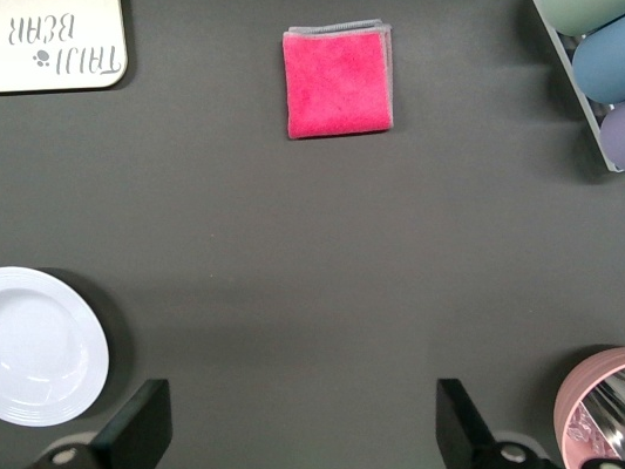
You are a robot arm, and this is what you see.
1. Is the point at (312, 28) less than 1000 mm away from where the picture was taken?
yes
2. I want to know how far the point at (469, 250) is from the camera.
about 55.1 cm
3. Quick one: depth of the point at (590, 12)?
about 40.8 cm
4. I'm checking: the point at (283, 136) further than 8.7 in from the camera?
yes
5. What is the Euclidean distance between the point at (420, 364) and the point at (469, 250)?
about 16.1 cm
